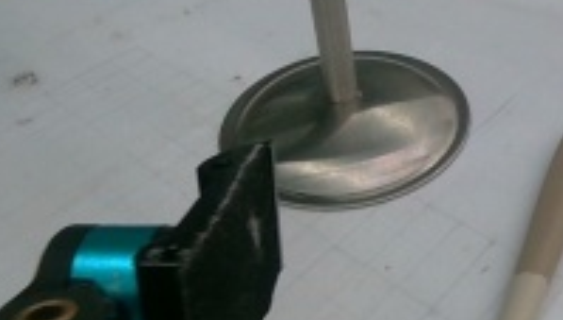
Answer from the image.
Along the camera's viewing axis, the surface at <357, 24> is 17.9 inches out.
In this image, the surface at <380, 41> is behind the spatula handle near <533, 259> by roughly 6.9 inches.
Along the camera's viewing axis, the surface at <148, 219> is 13.3 inches out.
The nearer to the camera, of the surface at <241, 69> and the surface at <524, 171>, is the surface at <524, 171>.
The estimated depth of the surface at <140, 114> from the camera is 16.3 inches.
